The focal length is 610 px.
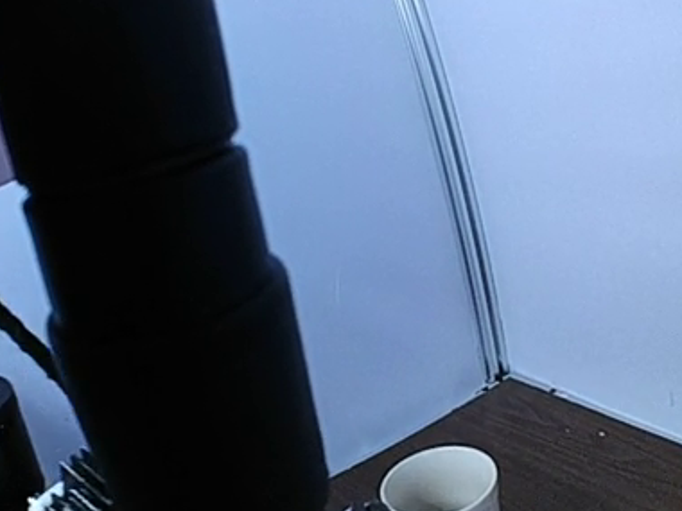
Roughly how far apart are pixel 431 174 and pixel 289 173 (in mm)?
206

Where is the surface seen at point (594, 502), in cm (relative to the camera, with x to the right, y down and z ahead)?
(26.0, 25.1, 54.9)

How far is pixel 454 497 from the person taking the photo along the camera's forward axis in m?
0.49

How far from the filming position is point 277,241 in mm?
724

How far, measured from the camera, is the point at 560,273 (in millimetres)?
716

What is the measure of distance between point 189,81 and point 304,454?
45 millimetres

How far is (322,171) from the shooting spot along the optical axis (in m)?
0.74

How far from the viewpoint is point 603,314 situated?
2.196 feet

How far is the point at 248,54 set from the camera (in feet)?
2.22

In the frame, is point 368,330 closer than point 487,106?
No

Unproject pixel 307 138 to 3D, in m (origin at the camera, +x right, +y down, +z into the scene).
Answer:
(-0.039, -0.141, 0.725)

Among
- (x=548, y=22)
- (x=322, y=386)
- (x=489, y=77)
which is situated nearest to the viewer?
(x=548, y=22)

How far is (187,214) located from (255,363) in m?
0.02

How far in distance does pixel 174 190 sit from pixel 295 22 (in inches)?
27.47

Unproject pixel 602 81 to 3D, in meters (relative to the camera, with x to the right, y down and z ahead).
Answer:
(0.267, -0.169, 0.561)

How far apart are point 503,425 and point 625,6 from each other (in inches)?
19.73

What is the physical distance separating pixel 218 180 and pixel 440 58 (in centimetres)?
76.9

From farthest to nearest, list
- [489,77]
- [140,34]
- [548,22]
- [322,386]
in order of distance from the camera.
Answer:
1. [322,386]
2. [489,77]
3. [548,22]
4. [140,34]

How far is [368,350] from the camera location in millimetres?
802

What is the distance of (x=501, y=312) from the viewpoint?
850 mm

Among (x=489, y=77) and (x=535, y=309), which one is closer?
(x=489, y=77)

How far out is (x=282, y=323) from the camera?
6.9 centimetres

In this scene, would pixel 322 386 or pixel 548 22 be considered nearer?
pixel 548 22
